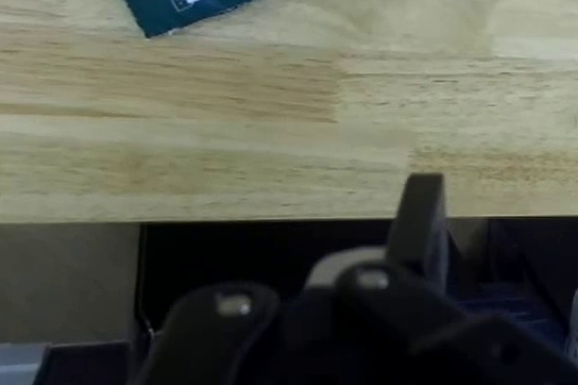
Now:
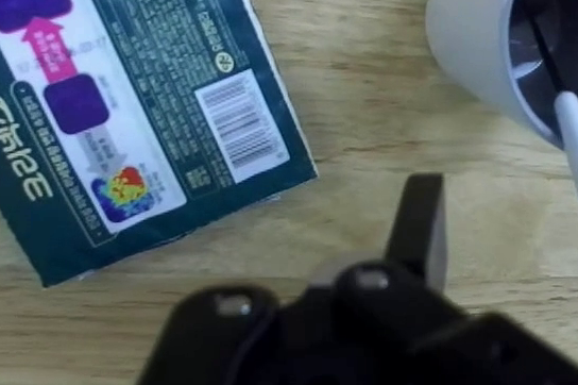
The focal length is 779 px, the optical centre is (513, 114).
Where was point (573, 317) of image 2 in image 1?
[517, 87]
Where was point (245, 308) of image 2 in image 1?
on the gripper
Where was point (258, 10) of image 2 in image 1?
out of view
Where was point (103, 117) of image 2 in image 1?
out of view
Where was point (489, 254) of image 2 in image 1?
[453, 37]
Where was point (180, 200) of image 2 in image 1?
out of view
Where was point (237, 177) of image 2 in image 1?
out of view
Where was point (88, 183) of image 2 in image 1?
out of view
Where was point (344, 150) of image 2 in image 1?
out of view
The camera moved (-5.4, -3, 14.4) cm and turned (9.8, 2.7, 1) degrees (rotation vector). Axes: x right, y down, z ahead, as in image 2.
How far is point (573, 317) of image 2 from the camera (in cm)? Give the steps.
In image 1: (517, 87)
Lens distortion: small
Without the rotation = (517, 87) rotated by (-9.8, -2.7, -1) degrees = (481, 221)
Shift in y = 221 - 317 = -96 px
Pixels from centre = 221 - 114 = 107 px
Depth = (focal length · move down - pixels from centre · move ahead) / shift = (779 · (-3) - 107 · 14.4) / (-96) = (-2337 - 1540.8) / (-96) = -3877.8 / (-96) = 40.4 cm
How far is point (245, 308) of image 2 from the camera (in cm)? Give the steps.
In image 1: it moves with the camera, so can't triangulate
Depth by eye ≈ 10.7 cm
